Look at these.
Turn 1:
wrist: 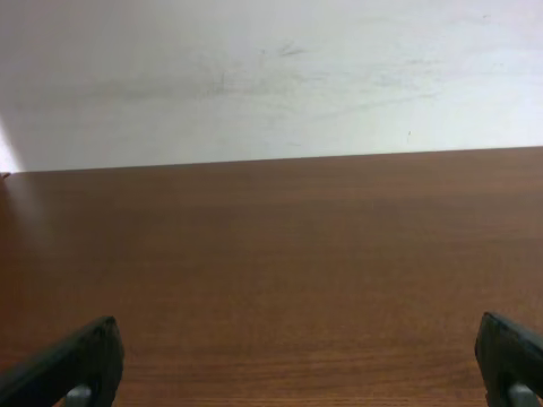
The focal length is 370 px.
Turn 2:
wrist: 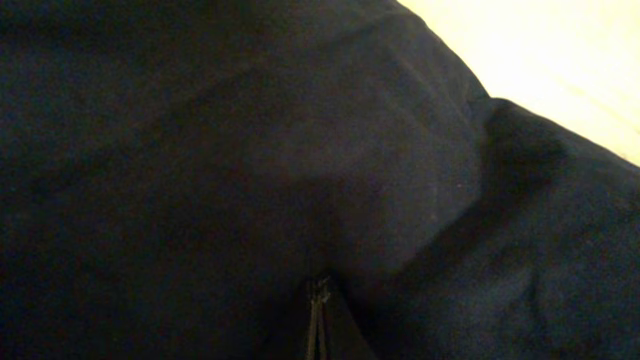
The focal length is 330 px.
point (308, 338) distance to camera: 6.3 centimeters
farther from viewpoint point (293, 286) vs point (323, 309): point (293, 286)
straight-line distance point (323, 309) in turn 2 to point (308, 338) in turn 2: 1.1 centimeters
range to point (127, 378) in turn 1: 29.2 centimeters
